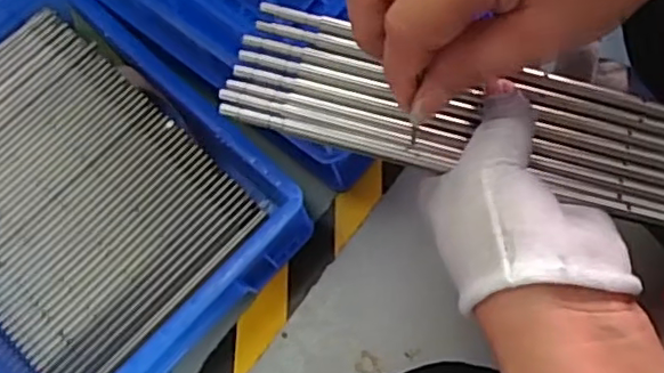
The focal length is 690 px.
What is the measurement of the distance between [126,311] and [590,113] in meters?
0.523

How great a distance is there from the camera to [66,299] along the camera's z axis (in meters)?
0.704

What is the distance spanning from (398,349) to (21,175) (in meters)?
0.425

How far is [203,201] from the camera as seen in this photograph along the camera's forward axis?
0.731 metres

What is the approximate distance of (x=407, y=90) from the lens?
0.267 m

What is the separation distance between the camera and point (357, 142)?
30.6cm

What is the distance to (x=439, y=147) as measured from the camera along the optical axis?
1.002ft

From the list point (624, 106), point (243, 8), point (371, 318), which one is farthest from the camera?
point (371, 318)

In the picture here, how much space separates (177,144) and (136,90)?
0.073 metres

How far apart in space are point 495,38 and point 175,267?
1.733 feet

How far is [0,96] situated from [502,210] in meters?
0.651

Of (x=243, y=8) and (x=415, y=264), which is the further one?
(x=415, y=264)

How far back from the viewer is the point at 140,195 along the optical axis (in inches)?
28.88

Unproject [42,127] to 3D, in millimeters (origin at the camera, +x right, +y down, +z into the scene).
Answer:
(-301, -63, 755)

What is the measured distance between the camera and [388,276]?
0.709 meters

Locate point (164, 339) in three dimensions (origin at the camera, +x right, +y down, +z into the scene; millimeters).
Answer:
(-141, 130, 609)

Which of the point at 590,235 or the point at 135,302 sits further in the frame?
the point at 135,302

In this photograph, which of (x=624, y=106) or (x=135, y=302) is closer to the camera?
(x=624, y=106)

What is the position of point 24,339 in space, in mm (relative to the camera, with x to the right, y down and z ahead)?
(-289, 144, 689)

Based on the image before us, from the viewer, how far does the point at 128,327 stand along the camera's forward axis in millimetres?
690

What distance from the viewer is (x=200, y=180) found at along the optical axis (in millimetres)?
734

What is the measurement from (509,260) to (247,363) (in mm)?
495

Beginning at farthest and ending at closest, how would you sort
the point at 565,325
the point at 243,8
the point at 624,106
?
1. the point at 243,8
2. the point at 624,106
3. the point at 565,325
